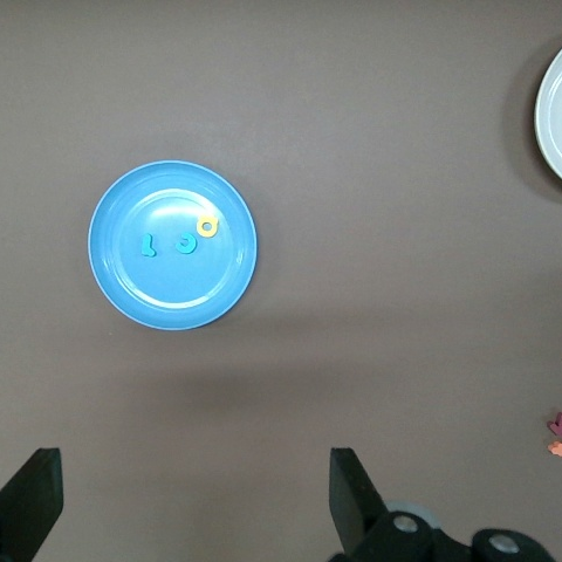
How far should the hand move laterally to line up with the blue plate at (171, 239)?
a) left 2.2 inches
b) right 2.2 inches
a
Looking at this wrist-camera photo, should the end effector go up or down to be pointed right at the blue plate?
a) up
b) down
a
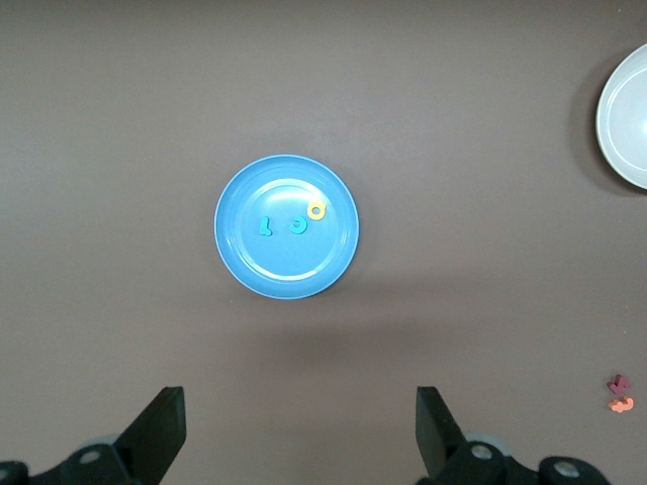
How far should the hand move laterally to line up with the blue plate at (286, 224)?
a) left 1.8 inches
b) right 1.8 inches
a
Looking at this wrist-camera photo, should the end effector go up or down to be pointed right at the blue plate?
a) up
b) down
a
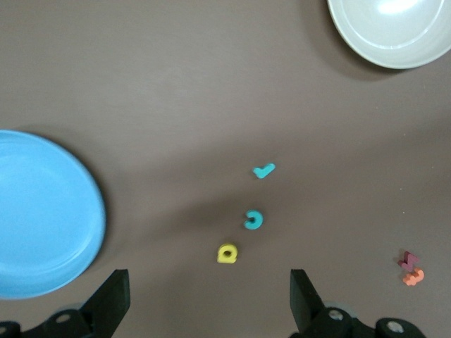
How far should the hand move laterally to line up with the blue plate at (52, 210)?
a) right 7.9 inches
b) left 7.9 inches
b
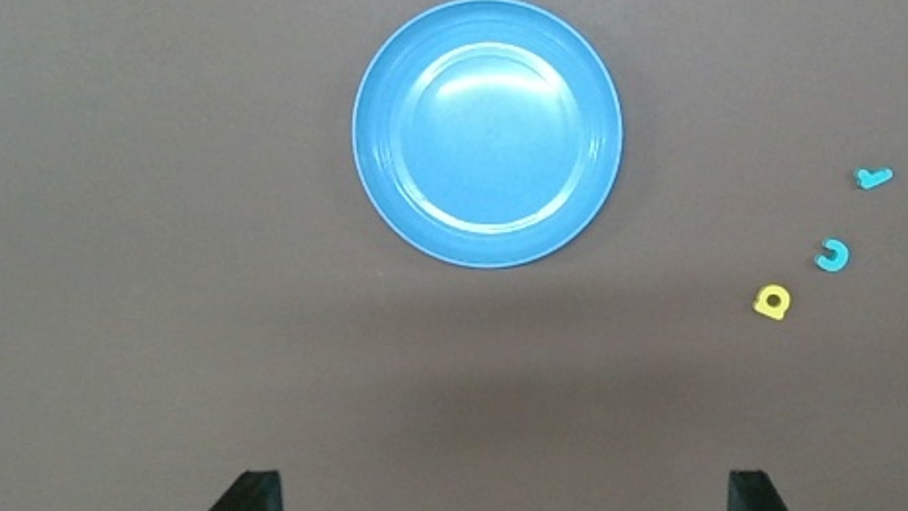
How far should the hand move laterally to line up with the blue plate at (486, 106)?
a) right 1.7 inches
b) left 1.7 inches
b
